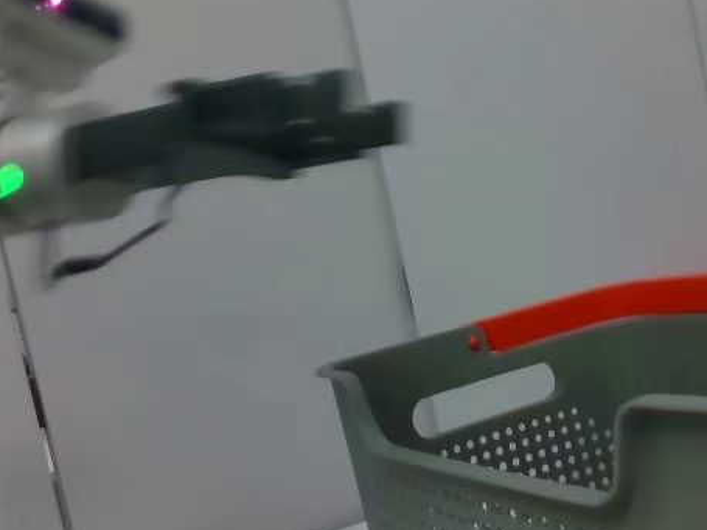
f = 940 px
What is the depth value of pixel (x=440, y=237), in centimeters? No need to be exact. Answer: About 87 cm.
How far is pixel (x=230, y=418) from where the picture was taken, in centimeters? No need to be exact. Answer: That's 86 cm.
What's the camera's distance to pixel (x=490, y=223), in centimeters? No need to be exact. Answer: It's roughly 80 cm from the lens.
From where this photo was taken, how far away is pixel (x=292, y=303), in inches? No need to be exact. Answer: That's 35 in.
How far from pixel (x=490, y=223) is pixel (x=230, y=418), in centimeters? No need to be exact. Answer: Looks like 30 cm.
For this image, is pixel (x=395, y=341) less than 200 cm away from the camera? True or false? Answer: true
